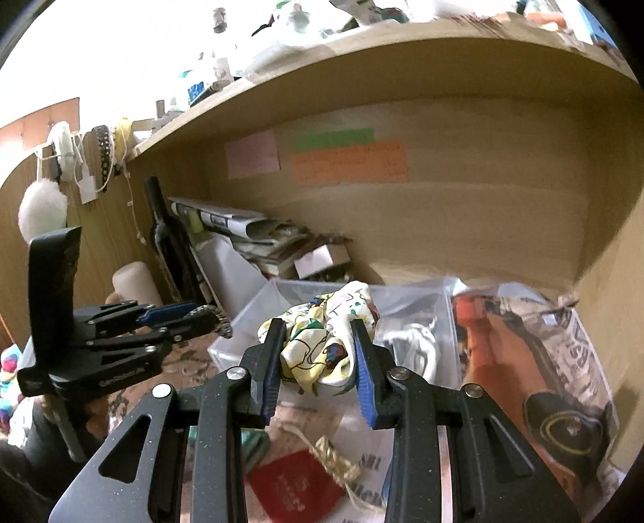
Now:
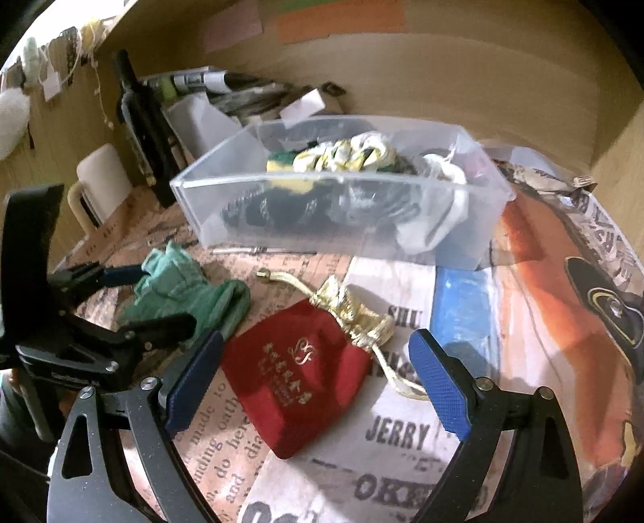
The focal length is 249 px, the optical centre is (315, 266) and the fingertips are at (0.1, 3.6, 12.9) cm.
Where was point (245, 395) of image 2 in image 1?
[265, 502]
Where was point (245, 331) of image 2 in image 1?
[266, 463]
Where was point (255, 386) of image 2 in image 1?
[272, 498]
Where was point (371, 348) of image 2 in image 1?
[344, 484]
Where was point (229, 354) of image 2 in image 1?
[255, 477]
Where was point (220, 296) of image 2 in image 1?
[251, 439]
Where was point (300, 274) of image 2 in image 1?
[304, 427]
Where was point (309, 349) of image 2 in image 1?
[306, 482]
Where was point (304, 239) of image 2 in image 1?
[309, 399]
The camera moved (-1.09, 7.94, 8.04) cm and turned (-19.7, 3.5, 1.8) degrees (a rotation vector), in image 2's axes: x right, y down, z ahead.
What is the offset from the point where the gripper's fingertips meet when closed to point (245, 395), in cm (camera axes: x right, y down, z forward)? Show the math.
Match in image 1: (265, 502)
Lens distortion: too large to triangulate
Estimated depth ≈ 11.3 cm
Right of the camera ≈ -3.6 cm
Down from the camera ≈ 6.7 cm
Offset = (right, down, depth) - fingertips = (-3.6, 6.7, 11.3) - (0.1, 3.6, 12.9) = (-3.7, 3.1, -1.6) cm
Between the fingers? no
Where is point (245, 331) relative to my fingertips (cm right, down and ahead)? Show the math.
Match in image 1: (266, 463)
Lens distortion: too large to triangulate
Estimated depth ≈ 14.6 cm
Right of the camera ≈ -4.3 cm
Down from the camera ≈ 4.0 cm
Offset = (right, down, depth) - fingertips = (-4.3, 4.0, 14.6) - (0.1, 3.6, 12.9) = (-4.4, 0.4, 1.7) cm
Between the fingers? no
